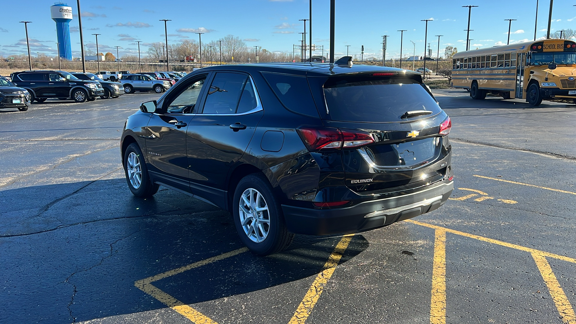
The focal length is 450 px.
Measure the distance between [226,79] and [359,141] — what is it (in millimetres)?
1799

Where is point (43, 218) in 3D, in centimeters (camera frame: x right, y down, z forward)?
(-292, 67, 536)

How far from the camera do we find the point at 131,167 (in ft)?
20.7

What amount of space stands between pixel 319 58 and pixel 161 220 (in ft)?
80.7

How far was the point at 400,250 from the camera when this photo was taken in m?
4.32

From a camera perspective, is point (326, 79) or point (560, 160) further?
point (560, 160)

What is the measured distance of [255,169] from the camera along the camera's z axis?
4.10 meters

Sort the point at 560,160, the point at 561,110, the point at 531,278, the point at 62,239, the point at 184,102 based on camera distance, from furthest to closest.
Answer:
the point at 561,110 → the point at 560,160 → the point at 184,102 → the point at 62,239 → the point at 531,278

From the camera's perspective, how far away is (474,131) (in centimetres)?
1288

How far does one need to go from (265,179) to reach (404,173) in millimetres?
1195

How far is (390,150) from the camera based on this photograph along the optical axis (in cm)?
371

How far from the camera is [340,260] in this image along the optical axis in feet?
13.5

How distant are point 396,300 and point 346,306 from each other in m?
0.39

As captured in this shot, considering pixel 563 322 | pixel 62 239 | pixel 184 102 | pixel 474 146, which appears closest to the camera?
pixel 563 322

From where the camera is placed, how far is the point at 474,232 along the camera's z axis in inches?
188

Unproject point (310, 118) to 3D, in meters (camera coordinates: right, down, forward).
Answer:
(0.18, -0.35, 3.61)

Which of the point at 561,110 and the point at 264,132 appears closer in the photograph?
the point at 264,132

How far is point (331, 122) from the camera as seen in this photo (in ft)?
11.6

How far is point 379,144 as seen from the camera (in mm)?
3629

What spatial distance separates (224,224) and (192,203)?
103cm

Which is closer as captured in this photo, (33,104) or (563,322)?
(563,322)

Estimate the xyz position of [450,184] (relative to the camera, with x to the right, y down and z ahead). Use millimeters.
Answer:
(1578, 218, 4348)

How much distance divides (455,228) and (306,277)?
6.73 feet
